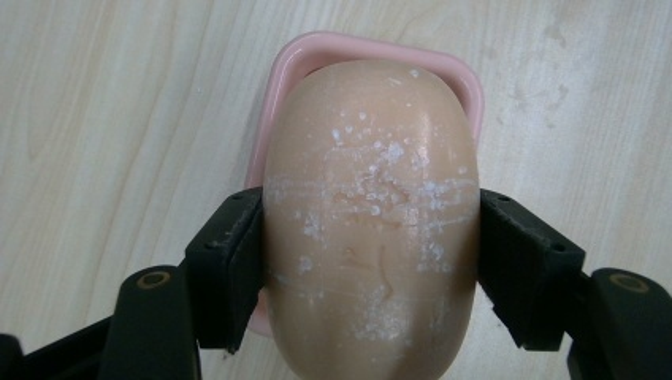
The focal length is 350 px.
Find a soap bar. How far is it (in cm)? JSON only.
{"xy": [370, 214], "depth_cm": 7.4}
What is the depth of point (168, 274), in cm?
6.7
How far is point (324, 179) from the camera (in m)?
0.07
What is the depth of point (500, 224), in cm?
8.1
